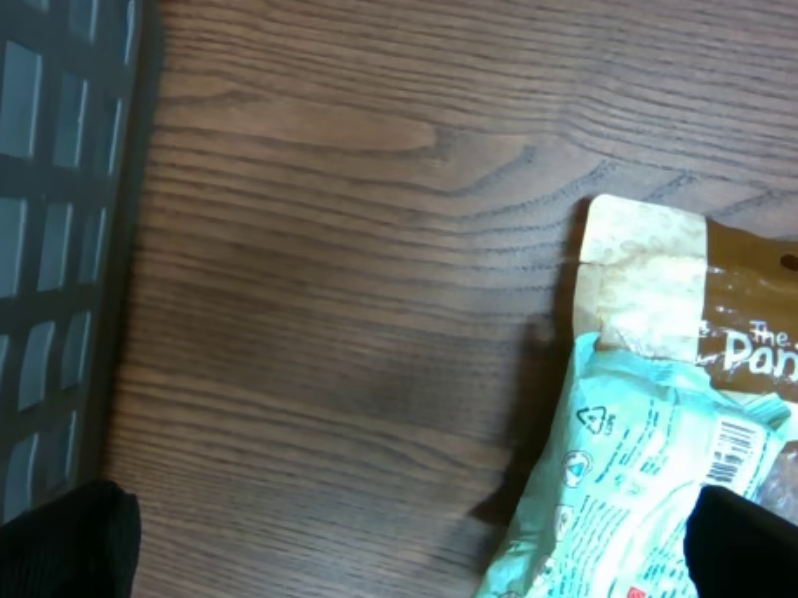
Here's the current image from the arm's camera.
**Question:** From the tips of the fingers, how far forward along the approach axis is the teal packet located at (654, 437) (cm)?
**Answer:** 7.4

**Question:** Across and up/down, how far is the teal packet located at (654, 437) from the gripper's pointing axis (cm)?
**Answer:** right 8.2 and down 4.2

